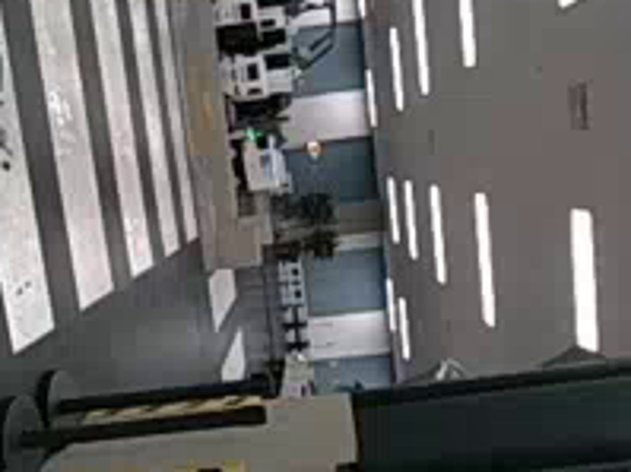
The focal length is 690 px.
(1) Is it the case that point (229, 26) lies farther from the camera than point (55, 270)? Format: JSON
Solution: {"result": true}
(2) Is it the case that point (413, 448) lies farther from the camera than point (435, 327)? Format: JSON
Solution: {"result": false}
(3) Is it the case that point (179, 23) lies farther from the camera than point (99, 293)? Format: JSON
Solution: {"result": true}
